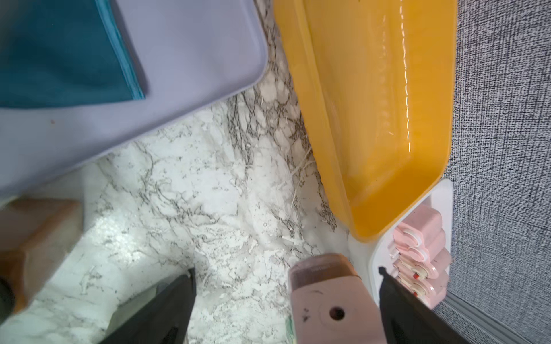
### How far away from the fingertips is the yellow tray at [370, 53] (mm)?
324

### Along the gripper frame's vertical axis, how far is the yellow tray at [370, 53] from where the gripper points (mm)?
111 up

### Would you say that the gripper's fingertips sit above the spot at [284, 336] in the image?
yes

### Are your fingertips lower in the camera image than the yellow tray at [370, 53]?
yes

